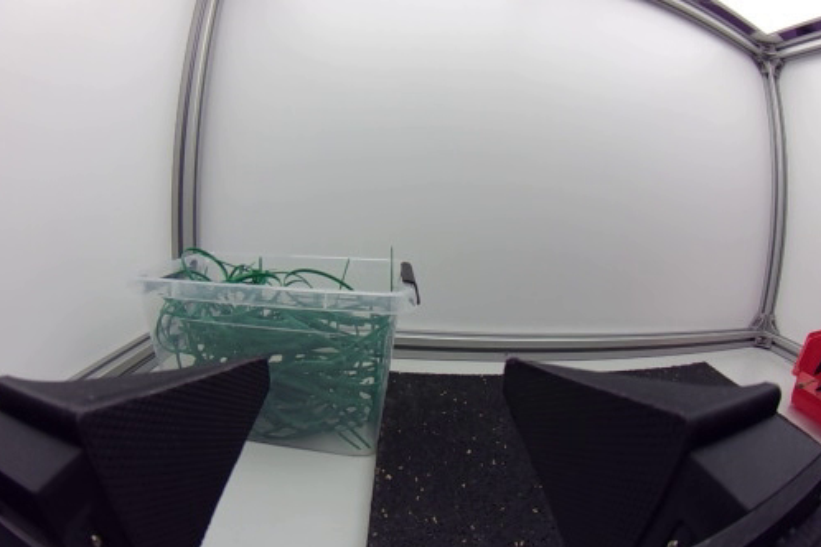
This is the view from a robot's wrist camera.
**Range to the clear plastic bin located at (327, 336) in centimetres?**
30.8 centimetres

